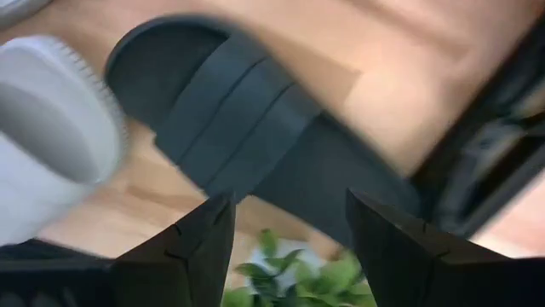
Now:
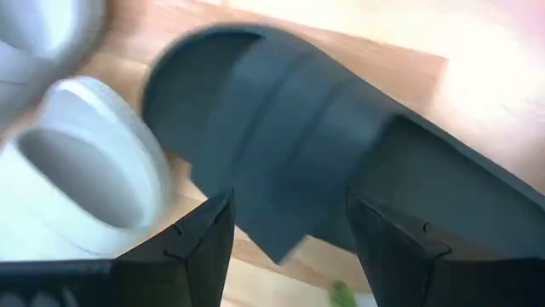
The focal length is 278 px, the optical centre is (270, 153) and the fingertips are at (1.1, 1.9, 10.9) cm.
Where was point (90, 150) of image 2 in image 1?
[42, 105]
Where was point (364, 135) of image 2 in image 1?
[297, 126]
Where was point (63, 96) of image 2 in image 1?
[17, 54]
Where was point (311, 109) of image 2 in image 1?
[263, 104]
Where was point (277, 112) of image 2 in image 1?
[235, 104]
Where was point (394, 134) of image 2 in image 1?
[314, 126]
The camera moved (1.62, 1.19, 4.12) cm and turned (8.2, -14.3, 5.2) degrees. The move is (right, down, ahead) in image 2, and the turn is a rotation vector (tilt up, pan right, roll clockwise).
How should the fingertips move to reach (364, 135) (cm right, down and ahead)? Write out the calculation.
Same point in image 1: (297, 126)
Lens distortion: small
Without the rotation = (297, 126) rotated by (-8.2, 14.3, -5.2) degrees = (369, 160)
Disparity in y = 160 - 135 = 25 px
Pixels from centre = 160 - 153 = 7 px
Depth = (focal length * move down - pixels from centre * move ahead) / disparity = (278 * 1.19 - 7 * 4.12) / 25 = (330.82 - 28.84) / 25 = 301.98 / 25 = 12.1 cm
Right of the camera = (x - centre x) * depth / focal length = (364 - 270) * 12.1 / 278 = 4.1 cm
Down from the camera = (y - centre y) * depth / focal length = (135 - 153) * 12.1 / 278 = -0.8 cm
Offset = (right, down, depth) - fingertips = (4.1, -0.8, 12.1) - (1.1, 1.9, 10.9) = (3.0, -2.7, 1.2) cm
Between the fingers? no
